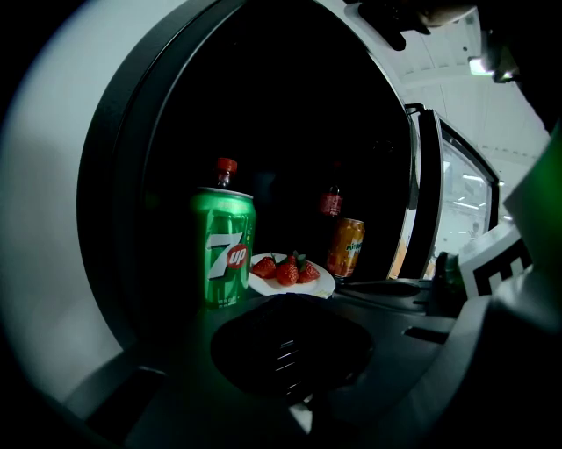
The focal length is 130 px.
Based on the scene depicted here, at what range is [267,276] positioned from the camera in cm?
18.0

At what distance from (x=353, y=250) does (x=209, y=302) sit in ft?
0.757

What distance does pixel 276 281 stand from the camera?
0.173 metres

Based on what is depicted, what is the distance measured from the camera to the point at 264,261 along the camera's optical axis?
19.0cm

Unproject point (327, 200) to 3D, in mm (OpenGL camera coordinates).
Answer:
(96, 53, -267)

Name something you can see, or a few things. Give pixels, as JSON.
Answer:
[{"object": "plate", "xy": [307, 285]}]

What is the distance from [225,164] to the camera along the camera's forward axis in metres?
0.143

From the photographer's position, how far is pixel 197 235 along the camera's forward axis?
79 mm

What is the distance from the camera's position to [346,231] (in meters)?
0.222

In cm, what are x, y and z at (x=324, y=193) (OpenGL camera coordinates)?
(9.0, 6.9, -27.3)

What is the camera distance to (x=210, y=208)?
0.258ft

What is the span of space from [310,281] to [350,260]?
0.100 m

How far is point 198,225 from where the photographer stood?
0.078 m
